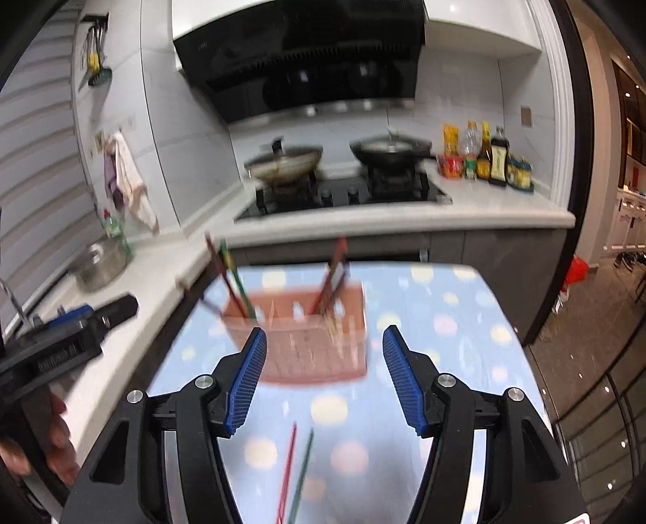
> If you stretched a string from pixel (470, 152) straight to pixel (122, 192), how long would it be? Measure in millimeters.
1484
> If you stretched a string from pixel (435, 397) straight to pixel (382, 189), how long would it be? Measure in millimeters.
897
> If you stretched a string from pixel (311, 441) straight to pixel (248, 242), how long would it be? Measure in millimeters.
624
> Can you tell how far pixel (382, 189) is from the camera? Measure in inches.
34.5
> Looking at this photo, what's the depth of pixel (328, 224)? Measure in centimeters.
71.3
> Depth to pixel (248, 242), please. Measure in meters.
0.768
